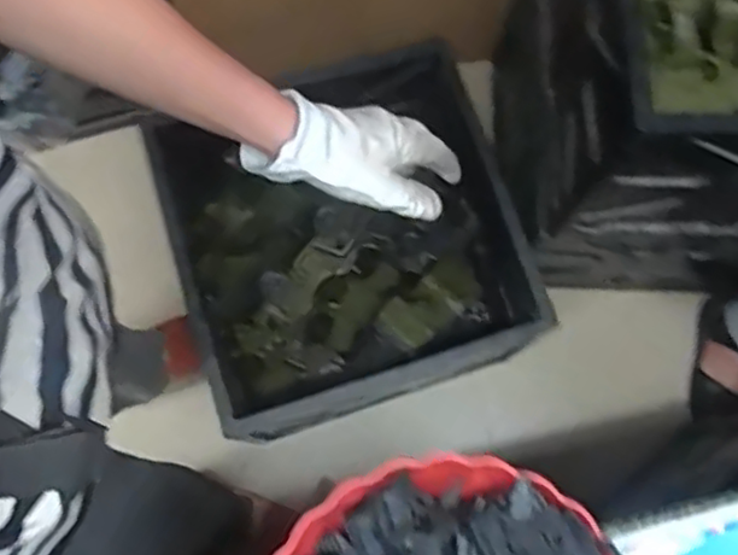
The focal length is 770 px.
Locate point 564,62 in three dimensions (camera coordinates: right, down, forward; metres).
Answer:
(0.234, -0.257, 0.899)

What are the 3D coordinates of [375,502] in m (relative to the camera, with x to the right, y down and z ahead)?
(0.004, 0.140, 0.485)

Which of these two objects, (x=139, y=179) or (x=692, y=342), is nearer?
(x=139, y=179)

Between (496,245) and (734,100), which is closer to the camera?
(734,100)

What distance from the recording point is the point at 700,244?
103.8cm

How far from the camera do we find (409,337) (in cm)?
106.5

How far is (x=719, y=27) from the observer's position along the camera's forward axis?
0.716 meters

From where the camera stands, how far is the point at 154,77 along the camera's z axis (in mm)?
456

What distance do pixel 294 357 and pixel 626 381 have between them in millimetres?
567

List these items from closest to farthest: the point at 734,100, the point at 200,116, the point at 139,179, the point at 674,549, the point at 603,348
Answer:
the point at 200,116 → the point at 674,549 → the point at 734,100 → the point at 139,179 → the point at 603,348

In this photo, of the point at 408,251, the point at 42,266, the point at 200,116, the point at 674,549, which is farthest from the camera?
the point at 408,251

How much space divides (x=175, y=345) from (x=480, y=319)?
46.4 cm

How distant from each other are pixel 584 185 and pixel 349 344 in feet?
1.365

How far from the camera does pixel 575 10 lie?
847 mm

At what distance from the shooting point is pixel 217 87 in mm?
472

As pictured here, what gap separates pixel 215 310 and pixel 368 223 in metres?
0.291

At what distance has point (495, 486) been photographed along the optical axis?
1.636 ft

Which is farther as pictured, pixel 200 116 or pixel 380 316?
pixel 380 316

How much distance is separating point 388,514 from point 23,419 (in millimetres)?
226

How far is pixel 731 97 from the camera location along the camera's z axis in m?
0.693

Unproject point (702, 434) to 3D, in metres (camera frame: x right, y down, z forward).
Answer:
(0.502, 0.237, 1.142)

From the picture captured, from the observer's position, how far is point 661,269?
1.170 metres

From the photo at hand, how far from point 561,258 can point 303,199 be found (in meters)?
0.389
